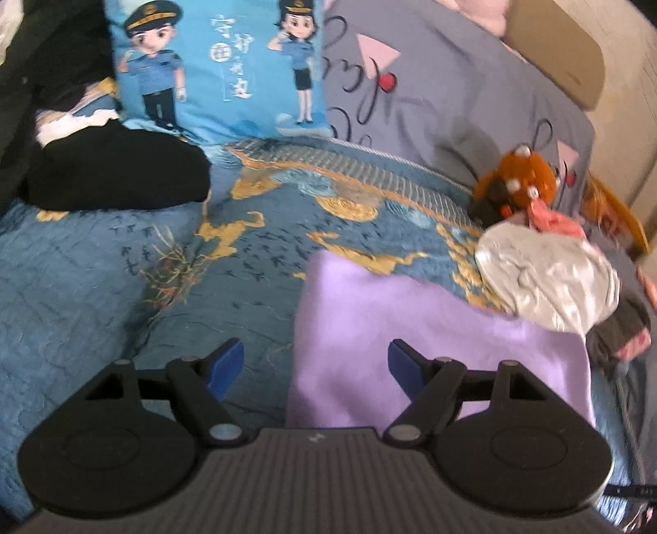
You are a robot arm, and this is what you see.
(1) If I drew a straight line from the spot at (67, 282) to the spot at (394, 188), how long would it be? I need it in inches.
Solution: 21.1
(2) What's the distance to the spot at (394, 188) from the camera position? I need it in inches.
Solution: 21.8
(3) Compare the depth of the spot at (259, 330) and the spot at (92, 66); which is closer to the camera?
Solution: spot at (259, 330)
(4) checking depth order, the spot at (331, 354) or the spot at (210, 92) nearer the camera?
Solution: spot at (331, 354)
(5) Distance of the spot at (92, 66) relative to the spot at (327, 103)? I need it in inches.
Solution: 20.4
